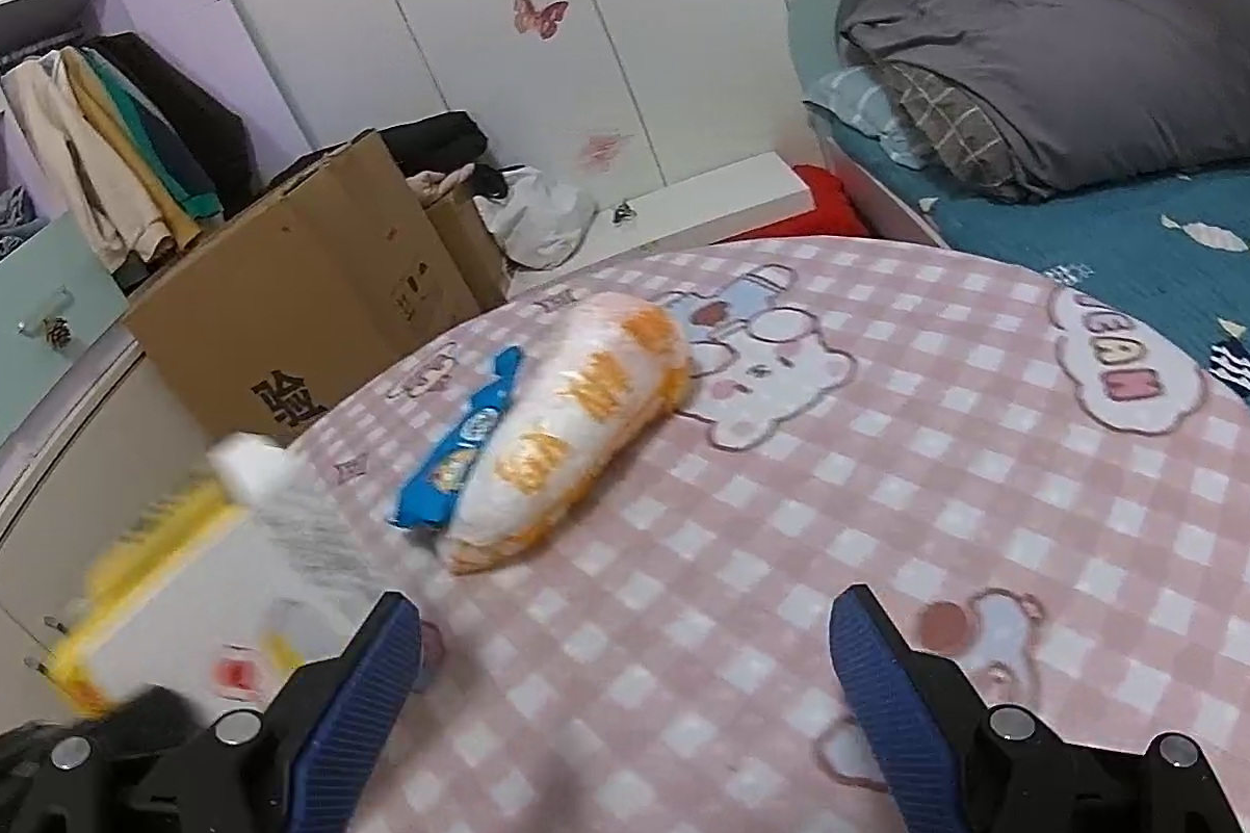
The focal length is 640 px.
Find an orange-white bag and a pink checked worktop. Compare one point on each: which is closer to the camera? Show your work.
Orange-white bag: pixel (576, 438), depth ≈ 22.0 cm
Pink checked worktop: pixel (1091, 620), depth ≈ 12.9 cm
Depths: 12.9 < 22.0
Closer: pink checked worktop
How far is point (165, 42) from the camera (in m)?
1.010
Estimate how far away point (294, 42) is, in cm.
114.5
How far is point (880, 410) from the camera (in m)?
0.218
